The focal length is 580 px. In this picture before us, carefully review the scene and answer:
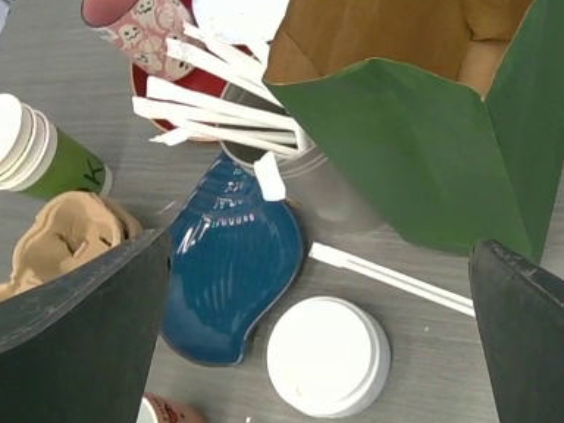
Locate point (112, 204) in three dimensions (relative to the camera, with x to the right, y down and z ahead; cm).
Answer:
(-16.4, -0.7, 57.5)

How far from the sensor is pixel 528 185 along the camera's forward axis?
32.2 centimetres

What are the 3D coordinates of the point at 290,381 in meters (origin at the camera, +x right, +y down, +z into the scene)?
(0.007, 0.130, 0.450)

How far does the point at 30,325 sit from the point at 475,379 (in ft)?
1.327

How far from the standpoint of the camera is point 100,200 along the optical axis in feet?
1.837

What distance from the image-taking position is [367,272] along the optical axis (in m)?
0.499

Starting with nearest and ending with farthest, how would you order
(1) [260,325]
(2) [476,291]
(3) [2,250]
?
(2) [476,291] → (1) [260,325] → (3) [2,250]

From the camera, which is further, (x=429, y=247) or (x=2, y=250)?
(x=2, y=250)

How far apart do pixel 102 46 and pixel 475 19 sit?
511 mm

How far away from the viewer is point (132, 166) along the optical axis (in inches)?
26.56

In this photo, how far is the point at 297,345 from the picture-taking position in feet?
1.493

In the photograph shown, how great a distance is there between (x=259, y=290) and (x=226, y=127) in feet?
0.524

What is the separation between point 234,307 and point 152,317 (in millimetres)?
393

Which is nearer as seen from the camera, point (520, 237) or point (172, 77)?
point (520, 237)

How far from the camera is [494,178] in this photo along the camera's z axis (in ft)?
0.925

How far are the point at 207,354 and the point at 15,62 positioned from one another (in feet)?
1.931

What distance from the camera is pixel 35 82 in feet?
2.686

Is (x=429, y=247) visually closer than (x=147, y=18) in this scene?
Yes

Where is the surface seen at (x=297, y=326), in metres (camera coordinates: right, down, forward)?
(0.013, 0.090, 0.459)

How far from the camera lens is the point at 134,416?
13.0 centimetres

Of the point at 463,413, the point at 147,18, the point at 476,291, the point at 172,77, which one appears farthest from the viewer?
the point at 172,77

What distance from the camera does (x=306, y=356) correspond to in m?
0.450

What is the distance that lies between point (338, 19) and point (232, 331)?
0.973 ft
